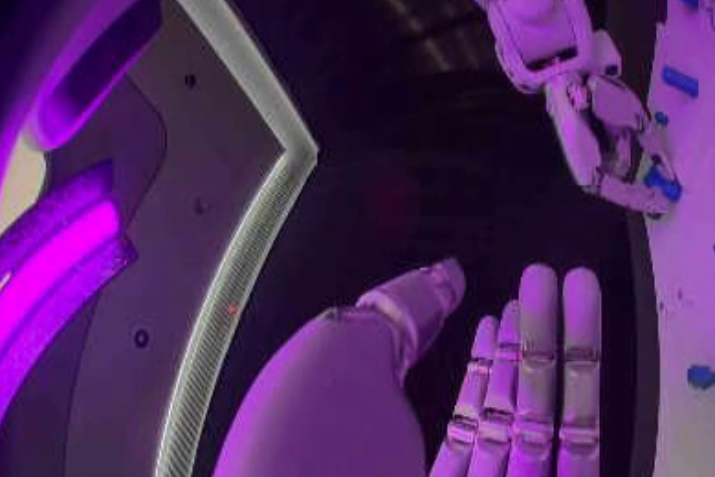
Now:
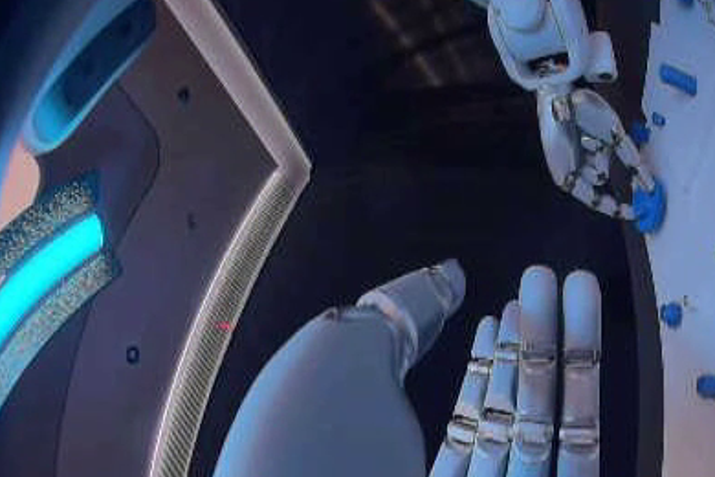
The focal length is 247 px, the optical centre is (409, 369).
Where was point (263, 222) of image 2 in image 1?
[270, 206]
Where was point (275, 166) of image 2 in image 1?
[282, 149]
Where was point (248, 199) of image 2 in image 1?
[255, 183]
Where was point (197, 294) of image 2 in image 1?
[204, 278]
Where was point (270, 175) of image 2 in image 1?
[277, 158]
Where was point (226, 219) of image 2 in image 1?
[233, 203]
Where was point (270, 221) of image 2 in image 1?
[277, 204]
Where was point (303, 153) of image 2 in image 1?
[309, 136]
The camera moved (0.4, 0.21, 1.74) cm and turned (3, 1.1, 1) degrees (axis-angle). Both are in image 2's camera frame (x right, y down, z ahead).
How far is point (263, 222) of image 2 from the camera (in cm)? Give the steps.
Match in image 1: (270, 206)
Lens distortion: too large to triangulate
Depth ≈ 126.1 cm
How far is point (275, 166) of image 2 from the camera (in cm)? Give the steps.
Match in image 1: (282, 149)
Lens distortion: too large to triangulate
Depth ≈ 129.9 cm
